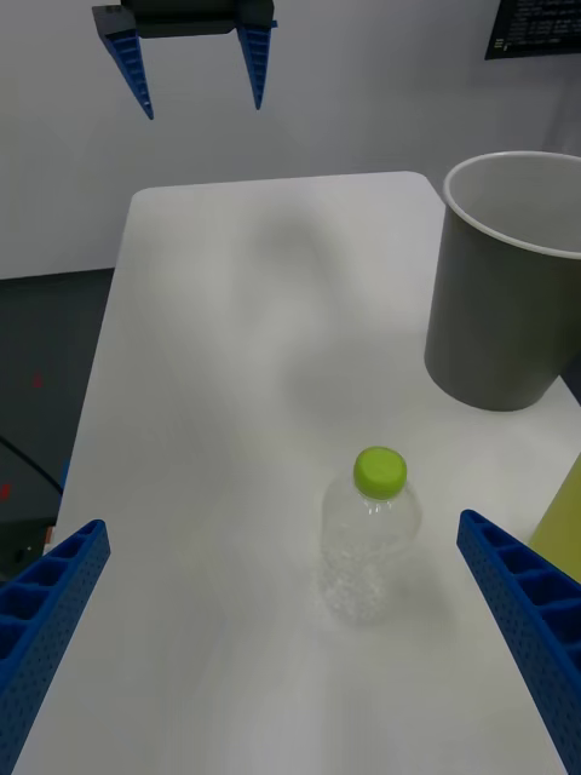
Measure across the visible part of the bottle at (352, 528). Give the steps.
True span ~ 5.7 cm
Edges: (323, 516), (405, 549)
Apparent span = sqrt((405 - 323)**2 + (549 - 516)**2) = 88 px
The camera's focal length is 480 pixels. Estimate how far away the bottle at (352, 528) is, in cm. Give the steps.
Distance from the camera = focal length * true span / apparent span = 480 * 5.7 / 88 = 31.1 cm
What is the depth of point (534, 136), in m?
1.847
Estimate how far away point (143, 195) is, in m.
0.930
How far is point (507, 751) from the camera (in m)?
0.352
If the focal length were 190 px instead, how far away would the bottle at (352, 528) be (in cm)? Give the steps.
Distance from the camera = focal length * true span / apparent span = 190 * 5.7 / 88 = 12.3 cm
